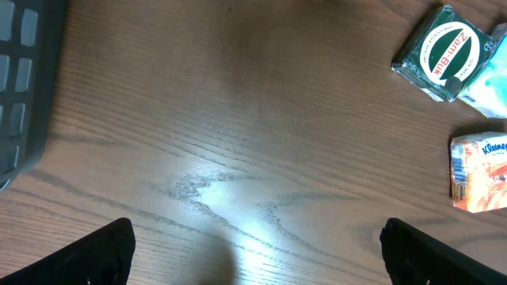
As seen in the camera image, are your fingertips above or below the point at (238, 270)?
In the camera image, the fingertips are above the point at (238, 270).

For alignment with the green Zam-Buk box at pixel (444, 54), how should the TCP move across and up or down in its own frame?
In the gripper's own frame, pointing the fingers straight at the green Zam-Buk box at pixel (444, 54) calls for a shift of 17.2 cm right and 4.3 cm up.

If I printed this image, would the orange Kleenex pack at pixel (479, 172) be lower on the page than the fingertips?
No.

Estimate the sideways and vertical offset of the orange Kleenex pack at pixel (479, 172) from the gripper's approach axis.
Aligning the claw with the orange Kleenex pack at pixel (479, 172) in the gripper frame takes 21.9 cm right and 6.2 cm down.

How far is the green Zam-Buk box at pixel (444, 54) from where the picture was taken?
Measured from the camera, the green Zam-Buk box at pixel (444, 54) is 23.1 cm away.

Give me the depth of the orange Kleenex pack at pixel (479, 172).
Seen from the camera, the orange Kleenex pack at pixel (479, 172) lies at a depth of 24.7 cm.

